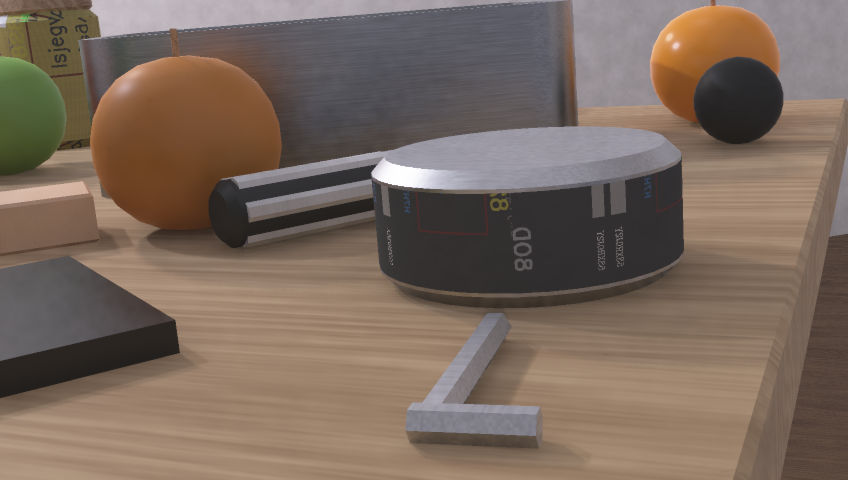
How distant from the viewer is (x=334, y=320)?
0.264 m

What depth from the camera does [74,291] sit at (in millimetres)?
281

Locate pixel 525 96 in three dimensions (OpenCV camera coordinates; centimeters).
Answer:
(4.7, -6.6, 48.2)

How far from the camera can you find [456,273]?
0.261 m

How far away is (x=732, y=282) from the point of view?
26.9cm

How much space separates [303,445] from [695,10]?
42.4 cm

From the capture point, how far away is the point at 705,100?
0.475m

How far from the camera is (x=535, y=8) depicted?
475 millimetres

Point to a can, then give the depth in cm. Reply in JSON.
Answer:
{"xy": [529, 215], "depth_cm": 25.2}

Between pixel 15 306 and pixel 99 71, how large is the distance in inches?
8.46

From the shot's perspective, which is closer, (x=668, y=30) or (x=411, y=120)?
(x=411, y=120)

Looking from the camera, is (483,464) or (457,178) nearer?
(483,464)

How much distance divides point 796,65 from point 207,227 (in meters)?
3.599

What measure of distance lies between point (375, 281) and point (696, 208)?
12.5 cm

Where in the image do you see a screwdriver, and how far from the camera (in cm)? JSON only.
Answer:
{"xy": [293, 200], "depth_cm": 34.9}

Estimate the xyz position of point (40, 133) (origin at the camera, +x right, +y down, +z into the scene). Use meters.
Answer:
(-0.206, -0.057, 0.565)

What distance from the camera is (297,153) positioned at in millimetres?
475

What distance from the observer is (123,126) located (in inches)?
14.15

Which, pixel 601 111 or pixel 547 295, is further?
pixel 601 111
